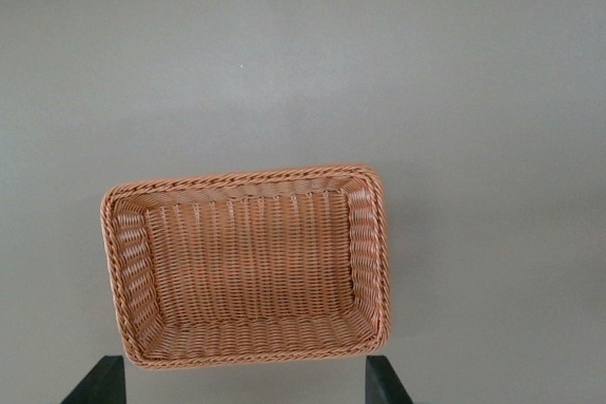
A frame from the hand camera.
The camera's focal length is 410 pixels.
- gripper advance to level with the brown basket seen at [241, 268]: 39.7 cm
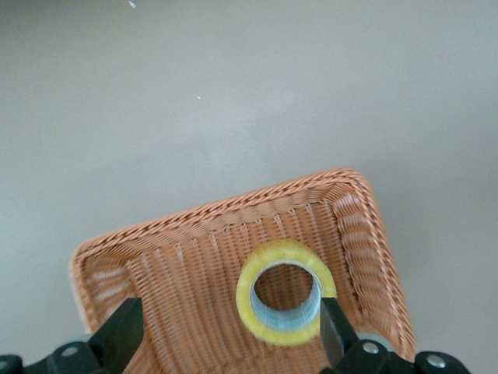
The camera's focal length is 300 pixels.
- gripper advance to level with the brown basket seen at [180, 261]: 21.7 cm
